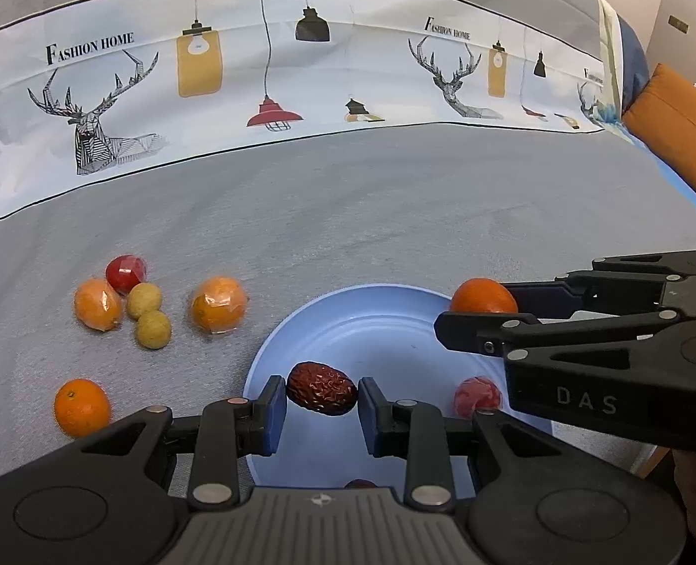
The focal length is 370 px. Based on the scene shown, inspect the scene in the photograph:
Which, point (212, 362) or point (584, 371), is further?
point (212, 362)

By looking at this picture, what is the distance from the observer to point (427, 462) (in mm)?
72

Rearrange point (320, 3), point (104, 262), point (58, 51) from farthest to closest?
point (320, 3) → point (58, 51) → point (104, 262)

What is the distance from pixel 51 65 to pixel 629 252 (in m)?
0.85

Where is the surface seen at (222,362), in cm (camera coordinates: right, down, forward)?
(-8.5, 5.5, 24.0)

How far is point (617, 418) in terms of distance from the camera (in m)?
0.08

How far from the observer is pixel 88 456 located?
5.8 cm

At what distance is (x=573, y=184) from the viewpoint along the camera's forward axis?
53.0cm

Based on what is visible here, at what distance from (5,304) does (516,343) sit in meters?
0.37

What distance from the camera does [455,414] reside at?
9.02 inches

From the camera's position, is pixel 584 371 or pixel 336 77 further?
pixel 336 77

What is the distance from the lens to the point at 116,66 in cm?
37.2

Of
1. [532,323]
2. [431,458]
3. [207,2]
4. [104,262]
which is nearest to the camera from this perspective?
[431,458]

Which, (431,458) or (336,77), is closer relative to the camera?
(431,458)

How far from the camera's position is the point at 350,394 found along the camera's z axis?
5.84 inches

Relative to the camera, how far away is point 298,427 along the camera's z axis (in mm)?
214

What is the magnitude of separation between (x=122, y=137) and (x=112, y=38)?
0.15m

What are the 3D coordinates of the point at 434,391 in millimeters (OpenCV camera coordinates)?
(60, 75, 245)

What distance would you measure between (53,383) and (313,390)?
19.5 centimetres

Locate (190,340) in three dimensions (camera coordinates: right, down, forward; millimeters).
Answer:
(-112, 41, 246)

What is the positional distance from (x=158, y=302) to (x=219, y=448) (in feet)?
0.68

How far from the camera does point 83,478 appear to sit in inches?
2.01

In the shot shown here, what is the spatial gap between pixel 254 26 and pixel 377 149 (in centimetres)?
25.8
